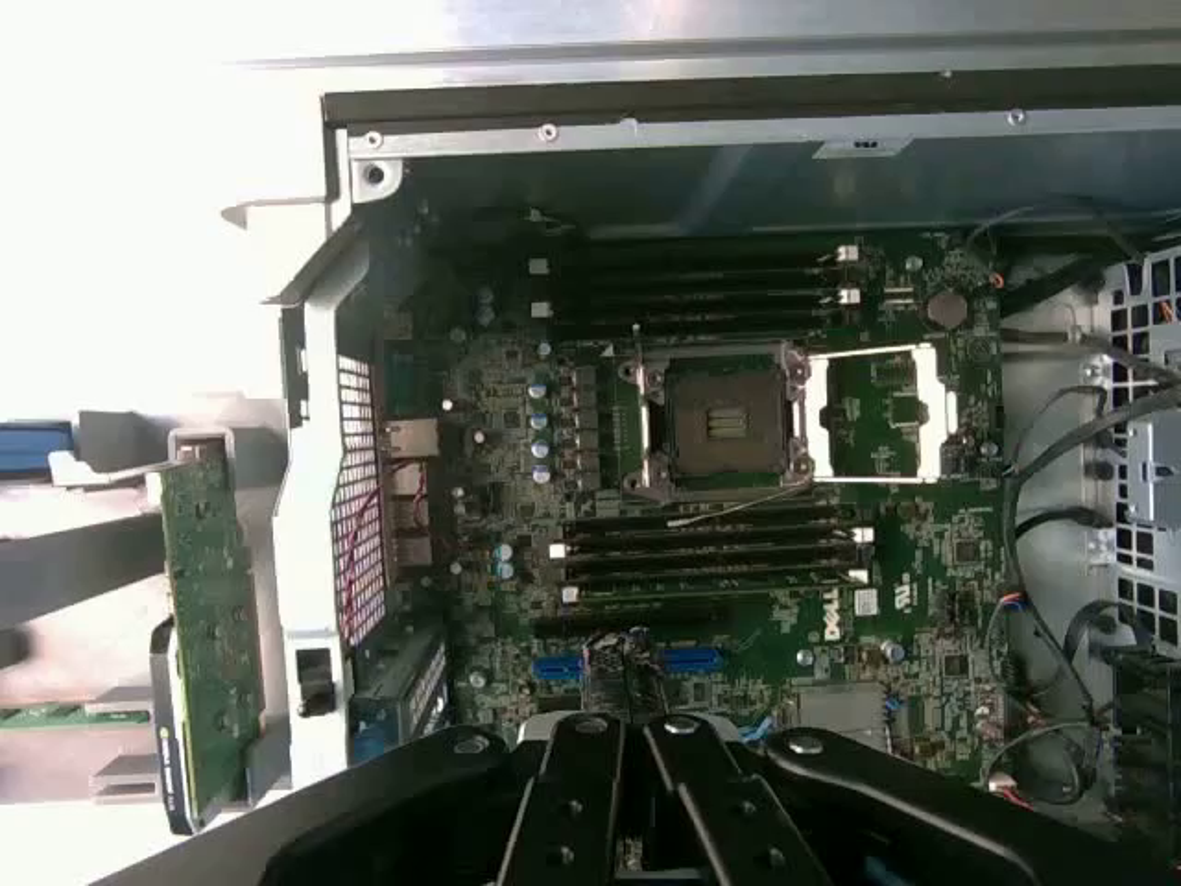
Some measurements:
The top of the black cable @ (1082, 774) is three centimetres above the tabletop.
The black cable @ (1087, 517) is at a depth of thirty-eight centimetres.
